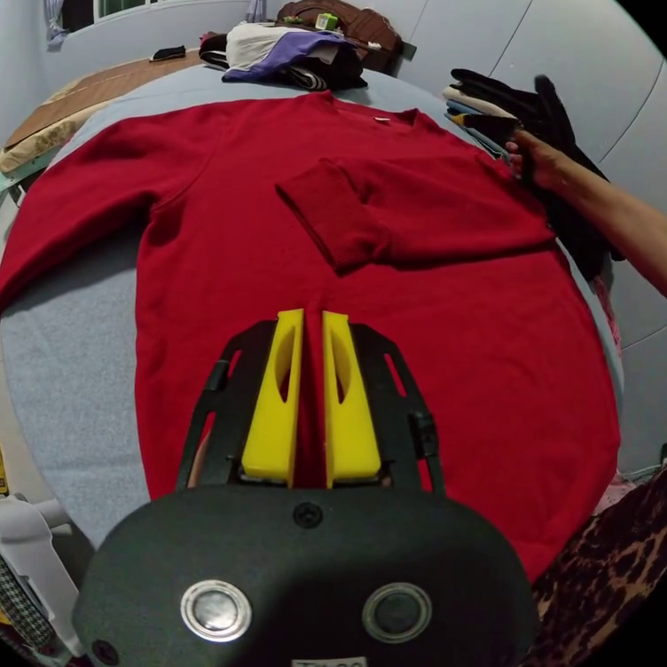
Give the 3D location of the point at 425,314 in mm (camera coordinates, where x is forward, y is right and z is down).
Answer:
(194, 74, -15)

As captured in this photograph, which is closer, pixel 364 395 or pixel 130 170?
pixel 364 395

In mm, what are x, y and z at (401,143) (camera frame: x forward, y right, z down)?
(308, 111, -287)

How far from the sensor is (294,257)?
18.0cm

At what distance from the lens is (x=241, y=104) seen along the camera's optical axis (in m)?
0.242

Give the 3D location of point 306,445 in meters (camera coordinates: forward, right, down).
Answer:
(0.136, -0.015, 0.065)

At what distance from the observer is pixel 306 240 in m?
0.188

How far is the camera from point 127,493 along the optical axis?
0.322 feet

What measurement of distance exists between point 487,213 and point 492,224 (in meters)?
0.016

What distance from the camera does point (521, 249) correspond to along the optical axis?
0.287 metres

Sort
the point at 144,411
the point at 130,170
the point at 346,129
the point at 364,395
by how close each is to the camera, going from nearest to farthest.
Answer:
the point at 364,395 → the point at 144,411 → the point at 130,170 → the point at 346,129

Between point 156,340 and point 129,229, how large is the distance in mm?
114

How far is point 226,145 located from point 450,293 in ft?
0.906

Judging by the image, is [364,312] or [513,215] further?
[513,215]

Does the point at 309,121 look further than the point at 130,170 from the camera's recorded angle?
Yes

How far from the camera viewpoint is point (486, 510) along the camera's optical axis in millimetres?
148

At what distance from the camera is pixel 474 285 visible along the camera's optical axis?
0.226 meters

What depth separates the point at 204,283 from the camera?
0.152m

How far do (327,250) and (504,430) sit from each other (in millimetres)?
209

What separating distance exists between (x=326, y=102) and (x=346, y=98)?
118 mm

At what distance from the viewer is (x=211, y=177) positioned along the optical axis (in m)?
0.186

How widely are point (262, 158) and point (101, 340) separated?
22.7 centimetres

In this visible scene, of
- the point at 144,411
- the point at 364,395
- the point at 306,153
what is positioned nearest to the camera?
the point at 364,395
